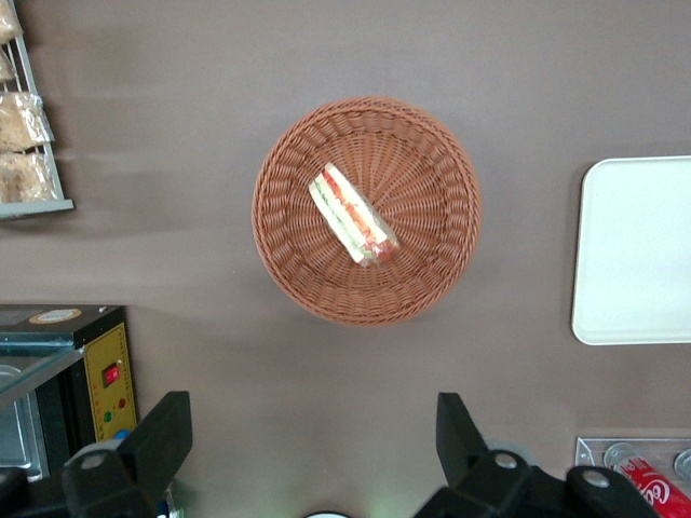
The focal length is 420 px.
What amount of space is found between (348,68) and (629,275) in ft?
1.602

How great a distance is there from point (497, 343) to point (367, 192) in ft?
0.977

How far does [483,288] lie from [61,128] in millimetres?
639

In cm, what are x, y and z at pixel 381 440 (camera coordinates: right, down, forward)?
(5.3, 28.1, 66.6)

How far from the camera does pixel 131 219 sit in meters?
0.606

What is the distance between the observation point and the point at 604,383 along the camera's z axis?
24.85 inches

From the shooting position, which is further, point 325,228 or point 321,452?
point 321,452

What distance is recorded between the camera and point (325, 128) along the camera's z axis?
1.751 ft

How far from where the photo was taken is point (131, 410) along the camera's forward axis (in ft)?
2.133

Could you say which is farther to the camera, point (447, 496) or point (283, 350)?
point (283, 350)

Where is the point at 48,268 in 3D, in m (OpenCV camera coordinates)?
(-0.452, 0.005, 0.626)

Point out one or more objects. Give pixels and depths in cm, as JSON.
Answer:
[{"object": "sandwich", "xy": [353, 216], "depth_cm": 48.7}, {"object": "cream tray", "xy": [637, 248], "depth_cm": 58.4}, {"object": "black machine", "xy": [65, 368], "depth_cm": 51.0}, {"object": "round reddish-brown basket", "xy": [289, 271], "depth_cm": 57.4}]

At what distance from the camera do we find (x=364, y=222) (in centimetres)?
48.1

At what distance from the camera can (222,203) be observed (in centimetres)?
59.5

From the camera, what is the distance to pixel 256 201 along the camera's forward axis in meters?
0.537

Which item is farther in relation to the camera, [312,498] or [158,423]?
[312,498]

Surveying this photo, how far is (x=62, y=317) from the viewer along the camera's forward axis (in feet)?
1.898

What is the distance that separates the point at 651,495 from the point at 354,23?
783 millimetres
